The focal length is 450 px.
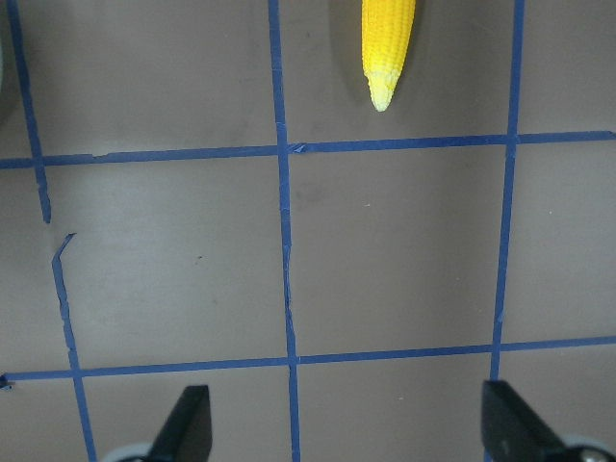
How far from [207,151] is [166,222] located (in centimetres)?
8.7

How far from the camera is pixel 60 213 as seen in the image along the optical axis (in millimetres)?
462

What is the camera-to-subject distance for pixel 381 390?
53.4 centimetres

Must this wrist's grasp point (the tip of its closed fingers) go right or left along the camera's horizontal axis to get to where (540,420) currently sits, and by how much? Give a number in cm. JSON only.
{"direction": "right", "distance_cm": 5.0}

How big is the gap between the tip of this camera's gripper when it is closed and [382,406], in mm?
416

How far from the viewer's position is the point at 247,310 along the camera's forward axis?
1.640ft

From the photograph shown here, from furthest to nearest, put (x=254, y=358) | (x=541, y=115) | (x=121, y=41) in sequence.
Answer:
(x=254, y=358), (x=541, y=115), (x=121, y=41)

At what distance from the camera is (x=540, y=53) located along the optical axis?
1.451ft

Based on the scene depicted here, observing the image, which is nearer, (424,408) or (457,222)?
(457,222)

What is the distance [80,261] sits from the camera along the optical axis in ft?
1.563

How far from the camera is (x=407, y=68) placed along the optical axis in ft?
1.448

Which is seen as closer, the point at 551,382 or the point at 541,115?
the point at 541,115

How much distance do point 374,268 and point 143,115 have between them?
0.942 feet

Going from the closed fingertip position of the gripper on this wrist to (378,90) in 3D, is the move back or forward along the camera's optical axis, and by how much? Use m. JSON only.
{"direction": "forward", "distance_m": 0.254}

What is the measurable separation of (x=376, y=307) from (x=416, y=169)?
0.159m

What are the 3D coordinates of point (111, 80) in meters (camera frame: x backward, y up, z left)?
(-0.432, 0.147, 0.192)

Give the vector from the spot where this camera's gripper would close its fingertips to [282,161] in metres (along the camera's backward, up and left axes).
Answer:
(-0.299, 0.131, 0.040)

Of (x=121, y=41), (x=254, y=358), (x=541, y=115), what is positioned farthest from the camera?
(x=254, y=358)

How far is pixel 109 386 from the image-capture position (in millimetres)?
517

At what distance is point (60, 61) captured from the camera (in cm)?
42.5

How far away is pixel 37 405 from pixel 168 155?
13.28 inches

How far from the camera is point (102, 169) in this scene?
45.3 cm

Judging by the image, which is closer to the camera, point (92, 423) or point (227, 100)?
point (227, 100)

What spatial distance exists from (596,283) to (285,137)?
0.390m

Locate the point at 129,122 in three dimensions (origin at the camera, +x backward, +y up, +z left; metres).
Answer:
(-0.442, 0.109, 0.178)

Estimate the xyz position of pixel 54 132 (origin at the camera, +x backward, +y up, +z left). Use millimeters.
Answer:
(-441, 99, 253)

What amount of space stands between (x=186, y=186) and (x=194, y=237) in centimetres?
5.5
